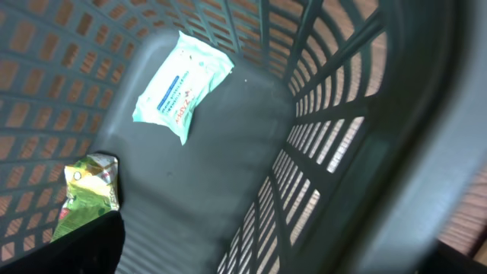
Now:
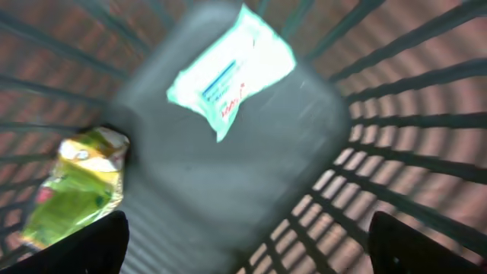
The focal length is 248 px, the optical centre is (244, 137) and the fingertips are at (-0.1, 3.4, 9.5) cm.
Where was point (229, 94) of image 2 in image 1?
[178, 103]
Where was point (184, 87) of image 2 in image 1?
[145, 108]
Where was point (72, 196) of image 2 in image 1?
[83, 211]
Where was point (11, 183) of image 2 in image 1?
[36, 208]
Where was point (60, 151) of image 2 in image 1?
[65, 177]
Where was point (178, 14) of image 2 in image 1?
[129, 52]
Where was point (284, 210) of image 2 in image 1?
[254, 195]
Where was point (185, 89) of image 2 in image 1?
[146, 109]
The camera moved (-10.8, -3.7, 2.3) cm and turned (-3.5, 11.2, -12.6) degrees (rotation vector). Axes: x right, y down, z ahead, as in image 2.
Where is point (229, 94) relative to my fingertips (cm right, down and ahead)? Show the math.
Match in image 1: (178, 103)
Lens distortion: small
Corrected for the turn = (178, 103) rotated by (3.5, -11.2, 12.6) degrees = (134, 64)
Disparity in x = 134 − 229 = -95 px
Pixels from centre = 134 − 244 = -110 px
Depth = (focal length × move right − pixels from centre × move ahead) / disparity = (248 × (-10.8) − (-110) × 2.3) / (-95) = (-2678.4 − (-253)) / (-95) = -2425.4 / (-95) = 25.5 cm
Right of the camera = (x − centre x) × depth / focal length = (229 − 244) × 25.5 / 248 = -1.5 cm
Down from the camera = (y − centre y) × depth / focal length = (94 − 137) × 25.5 / 248 = -4.4 cm
Offset = (right, down, depth) − fingertips = (-1.5, -4.4, 25.5) − (-0.1, 3.4, 9.5) = (-1.4, -7.8, 16.0) cm
Would closing now pinch that exact spot? no
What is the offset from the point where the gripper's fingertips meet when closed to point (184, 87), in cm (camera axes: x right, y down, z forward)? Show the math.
Match in image 1: (145, 108)
Lens distortion: small
Corrected for the turn = (145, 108) rotated by (3.5, -11.2, 12.6) degrees = (94, 60)
Disparity in x = 94 − 184 = -90 px
Pixels from centre = 94 − 244 = -150 px
Depth = (focal length × move right − pixels from centre × move ahead) / disparity = (248 × (-10.8) − (-150) × 2.3) / (-90) = (-2678.4 − (-345)) / (-90) = -2333.4 / (-90) = 25.9 cm
Right of the camera = (x − centre x) × depth / focal length = (184 − 244) × 25.9 / 248 = -6.3 cm
Down from the camera = (y − centre y) × depth / focal length = (87 − 137) × 25.9 / 248 = -5.2 cm
Offset = (right, down, depth) − fingertips = (-6.3, -5.2, 25.9) − (-0.1, 3.4, 9.5) = (-6.2, -8.6, 16.4) cm
Would closing now pinch that exact spot? no
